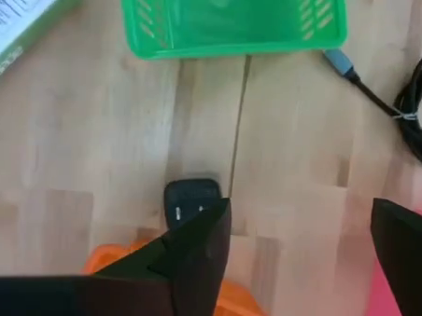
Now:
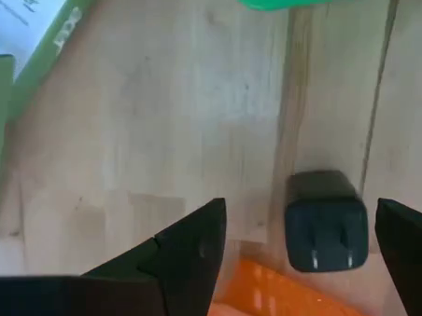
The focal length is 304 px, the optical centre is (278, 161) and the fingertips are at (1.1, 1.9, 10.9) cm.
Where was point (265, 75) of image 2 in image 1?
[161, 103]
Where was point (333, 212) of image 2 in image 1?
[196, 189]
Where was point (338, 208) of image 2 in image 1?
[199, 185]
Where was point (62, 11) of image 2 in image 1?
[8, 47]
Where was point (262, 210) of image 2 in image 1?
[156, 202]
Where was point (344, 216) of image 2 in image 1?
[204, 192]
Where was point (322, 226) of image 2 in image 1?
[189, 198]
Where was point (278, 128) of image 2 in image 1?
[170, 140]
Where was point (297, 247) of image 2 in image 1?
[170, 213]
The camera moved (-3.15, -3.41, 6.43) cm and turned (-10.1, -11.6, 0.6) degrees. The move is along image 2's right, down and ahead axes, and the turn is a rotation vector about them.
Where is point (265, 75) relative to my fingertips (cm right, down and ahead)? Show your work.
Match in image 1: (161, 103)
Lens distortion: small
Corrected for the turn = (161, 103) rotated by (10.1, 11.6, -0.6) degrees = (223, 51)
Parallax in x = 223 - 265 = -42 px
Pixels from centre = 223 - 278 = -55 px
Depth = (focal length × move right - pixels from centre × move ahead) / parallax = (304 × (-3.15) - (-55) × 6.43) / (-42) = (-957.6 - (-353.65)) / (-42) = -603.95 / (-42) = 14.4 cm
Right of the camera = (x - centre x) × depth / focal length = (265 - 278) × 14.4 / 304 = -0.6 cm
Down from the camera = (y - centre y) × depth / focal length = (75 - 161) × 14.4 / 304 = -4.1 cm
From the fingertips = (right, down, depth) - fingertips = (-0.6, -4.1, 14.4) - (1.1, 1.9, 10.9) = (-1.7, -6.0, 3.5) cm
Is that point where the fingertips would close? no
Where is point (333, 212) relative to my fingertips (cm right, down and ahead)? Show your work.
Match in image 1: (196, 189)
Lens distortion: small
Corrected for the turn = (196, 189) rotated by (10.1, 11.6, -0.6) degrees = (260, 136)
Parallax in y = 136 - 212 = -76 px
Pixels from centre = 136 - 161 = -25 px
Depth = (focal length × move down - pixels from centre × move ahead) / parallax = (304 × (-3.41) - (-25) × 6.43) / (-76) = (-1036.64 - (-160.75)) / (-76) = -875.89 / (-76) = 11.5 cm
Right of the camera = (x - centre x) × depth / focal length = (333 - 278) × 11.5 / 304 = 2.1 cm
Down from the camera = (y - centre y) × depth / focal length = (212 - 161) × 11.5 / 304 = 1.9 cm
From the fingertips = (right, down, depth) - fingertips = (2.1, 1.9, 11.5) - (1.1, 1.9, 10.9) = (1.0, 0.0, 0.6) cm
Is that point where the fingertips would close? maybe
